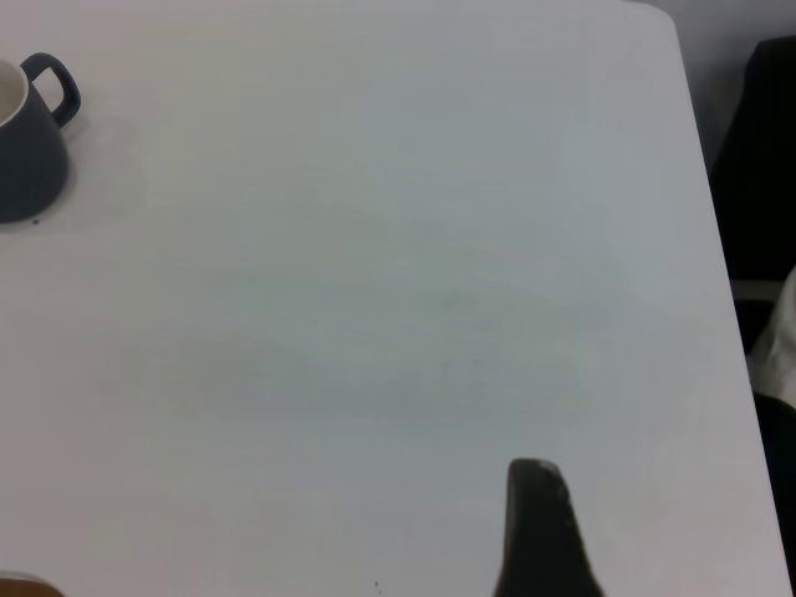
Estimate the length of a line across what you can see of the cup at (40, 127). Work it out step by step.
Actual size ≈ 10.9 cm
Opposite edges: (40, 54), (40, 210)
Size in the image = 210 − 54 = 156 px
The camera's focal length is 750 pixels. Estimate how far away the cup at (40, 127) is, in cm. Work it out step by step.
Depth = focal length × actual size ÷ size in the image = 750 × 10.9 ÷ 156 = 52.4 cm
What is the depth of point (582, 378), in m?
0.515
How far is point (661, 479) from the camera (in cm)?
48.4
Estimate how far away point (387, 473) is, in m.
0.473
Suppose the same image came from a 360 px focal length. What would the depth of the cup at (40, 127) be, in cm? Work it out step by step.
Depth = focal length × actual size ÷ size in the image = 360 × 10.9 ÷ 156 = 25.2 cm
